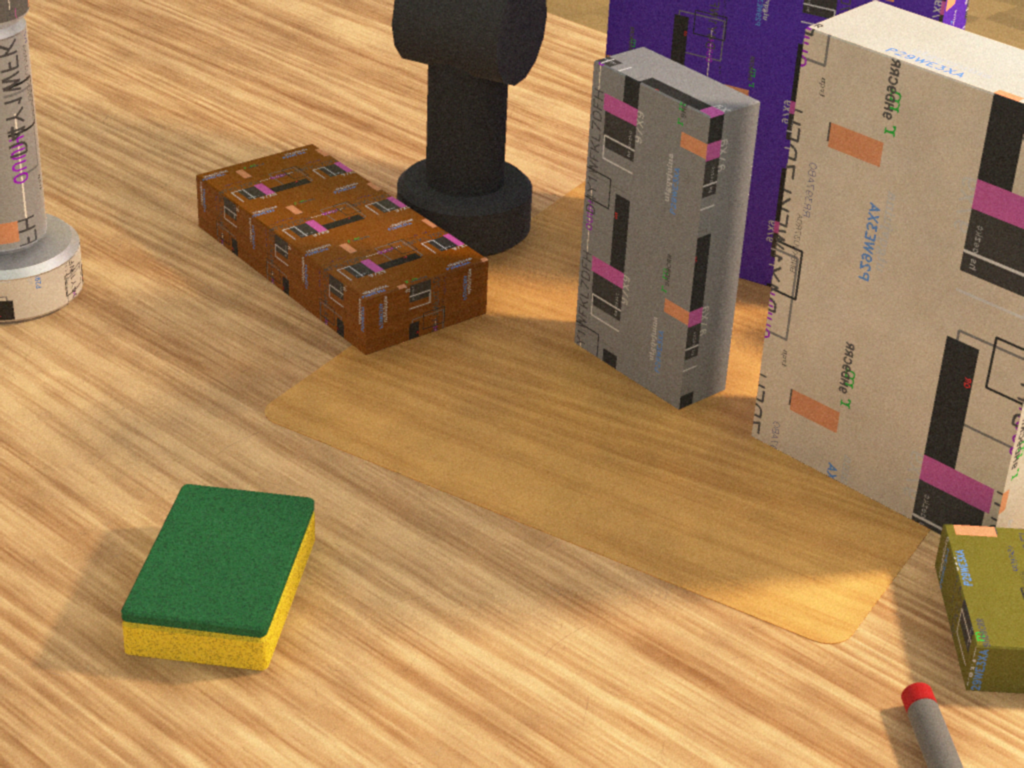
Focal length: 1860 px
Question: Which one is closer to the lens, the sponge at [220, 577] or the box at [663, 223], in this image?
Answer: sponge

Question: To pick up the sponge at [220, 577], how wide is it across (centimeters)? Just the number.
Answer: 7.1

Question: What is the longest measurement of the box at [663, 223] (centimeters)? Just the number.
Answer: 17.9

